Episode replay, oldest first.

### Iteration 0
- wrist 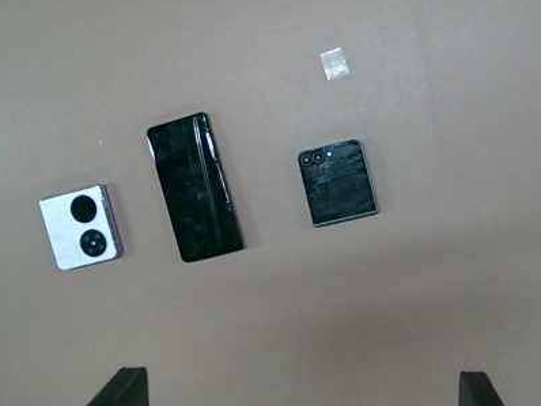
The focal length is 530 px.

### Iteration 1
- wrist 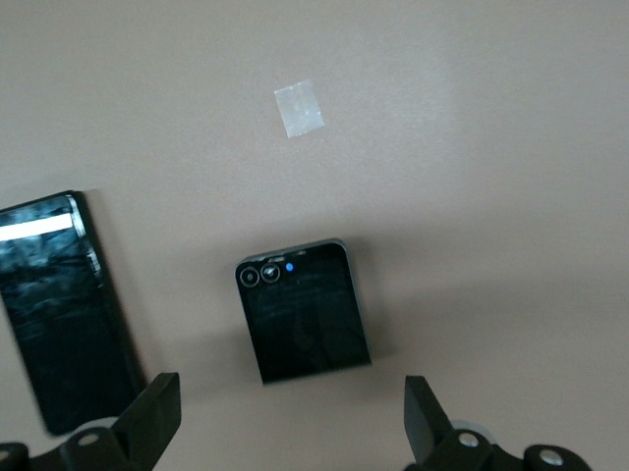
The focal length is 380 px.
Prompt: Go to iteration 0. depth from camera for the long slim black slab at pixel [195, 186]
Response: 0.596 m

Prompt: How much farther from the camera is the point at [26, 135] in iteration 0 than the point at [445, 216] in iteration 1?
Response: 0.405 m

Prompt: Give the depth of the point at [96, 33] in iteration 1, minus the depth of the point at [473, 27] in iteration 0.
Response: -0.287 m

